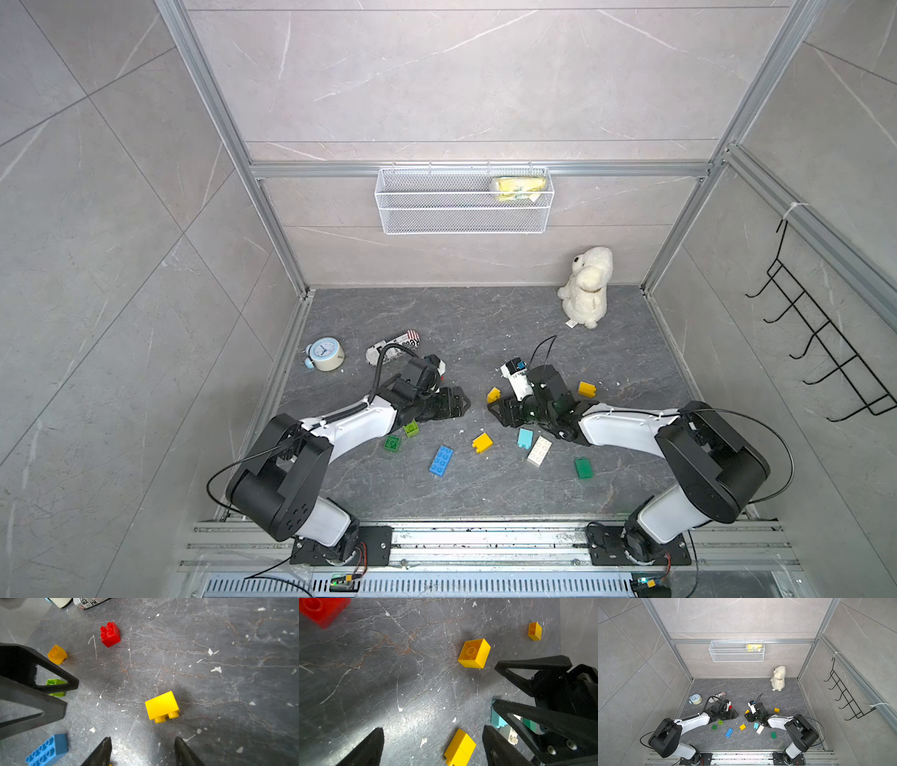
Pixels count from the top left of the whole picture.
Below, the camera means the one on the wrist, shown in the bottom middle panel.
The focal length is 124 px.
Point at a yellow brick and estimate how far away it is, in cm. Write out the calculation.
Pixel: (460, 750)
Opposite edges: (448, 745), (470, 757)
Size in pixels = √((470 − 448)² + (757 − 745)²) = 25 px
True size ≈ 3.5 cm
Depth = focal length × true size / size in pixels = 124 × 3.5 / 25 = 17.4 cm
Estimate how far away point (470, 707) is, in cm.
19.4
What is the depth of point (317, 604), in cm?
8.1
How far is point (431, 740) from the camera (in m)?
0.156
